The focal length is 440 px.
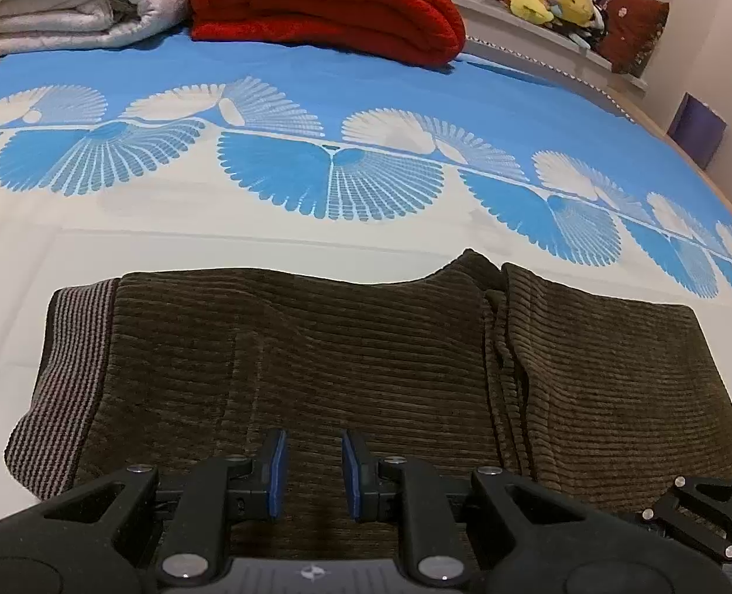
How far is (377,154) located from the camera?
537 mm

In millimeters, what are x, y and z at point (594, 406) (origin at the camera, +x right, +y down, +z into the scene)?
(186, 83, 308)

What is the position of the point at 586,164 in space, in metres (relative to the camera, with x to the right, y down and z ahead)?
(0.432, -0.263, 0.746)

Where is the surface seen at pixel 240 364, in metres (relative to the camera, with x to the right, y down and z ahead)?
(-0.073, 0.039, 0.244)

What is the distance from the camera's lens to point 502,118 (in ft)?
2.54

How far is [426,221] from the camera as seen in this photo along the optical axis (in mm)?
461

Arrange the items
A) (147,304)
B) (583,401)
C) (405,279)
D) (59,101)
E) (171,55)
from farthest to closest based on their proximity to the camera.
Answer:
(171,55)
(59,101)
(405,279)
(583,401)
(147,304)

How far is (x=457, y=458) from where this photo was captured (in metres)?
0.26

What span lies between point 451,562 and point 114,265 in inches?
13.61

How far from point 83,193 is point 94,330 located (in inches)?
9.23

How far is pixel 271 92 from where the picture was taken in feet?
1.97

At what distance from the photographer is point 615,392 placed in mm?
324

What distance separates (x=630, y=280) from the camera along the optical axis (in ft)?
1.68

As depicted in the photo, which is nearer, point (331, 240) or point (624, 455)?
point (624, 455)

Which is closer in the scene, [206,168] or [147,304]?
[147,304]

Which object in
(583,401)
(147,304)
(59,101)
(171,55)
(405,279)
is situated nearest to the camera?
(147,304)

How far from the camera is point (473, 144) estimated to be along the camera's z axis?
63.9cm

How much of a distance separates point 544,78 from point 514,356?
123.7 centimetres

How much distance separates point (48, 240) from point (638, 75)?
1.93 m

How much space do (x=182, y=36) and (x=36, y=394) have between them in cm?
86.0

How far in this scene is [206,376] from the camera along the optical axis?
0.23 meters

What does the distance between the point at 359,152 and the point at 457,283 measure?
0.852ft
